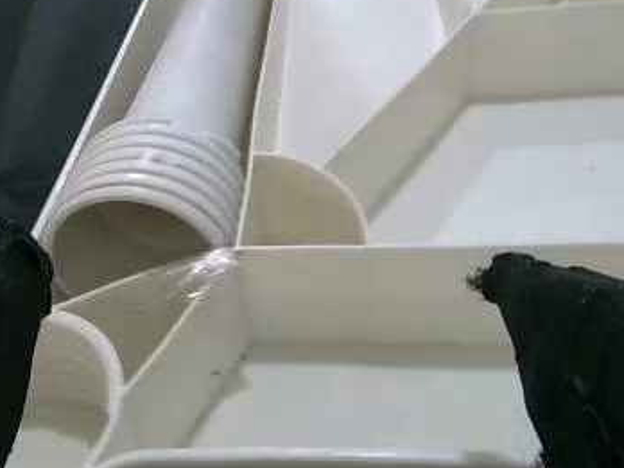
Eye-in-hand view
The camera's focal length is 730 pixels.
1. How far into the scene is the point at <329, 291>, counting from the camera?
16.0 centimeters
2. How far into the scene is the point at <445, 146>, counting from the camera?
21.6 centimeters
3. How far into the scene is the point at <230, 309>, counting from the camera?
16.1 centimeters
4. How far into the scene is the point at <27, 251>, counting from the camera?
9.5 centimeters
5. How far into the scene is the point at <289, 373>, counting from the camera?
16.4 centimeters
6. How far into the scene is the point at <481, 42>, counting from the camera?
22.4 centimeters
